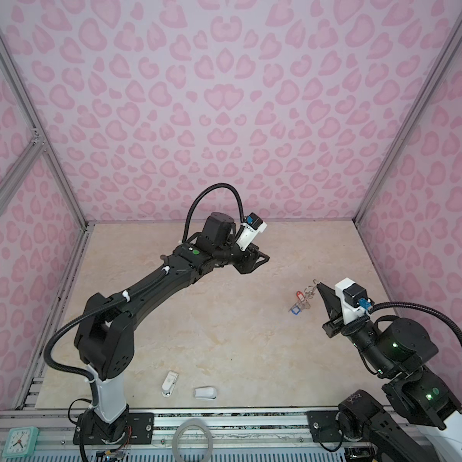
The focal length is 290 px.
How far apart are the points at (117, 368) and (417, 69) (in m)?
1.082
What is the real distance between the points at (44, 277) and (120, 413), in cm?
58.1
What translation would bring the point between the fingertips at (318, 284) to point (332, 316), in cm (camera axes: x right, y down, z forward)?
1.3, 6.3, -4.3
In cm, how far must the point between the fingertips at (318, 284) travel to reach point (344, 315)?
11.2
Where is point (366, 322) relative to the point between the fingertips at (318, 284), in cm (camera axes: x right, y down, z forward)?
5.5, 6.1, -9.5
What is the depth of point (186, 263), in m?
0.597
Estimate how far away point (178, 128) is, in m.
0.956
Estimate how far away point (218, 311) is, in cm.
97.1
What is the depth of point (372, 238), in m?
1.176
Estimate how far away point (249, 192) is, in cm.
115.4
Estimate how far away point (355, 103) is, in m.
0.893
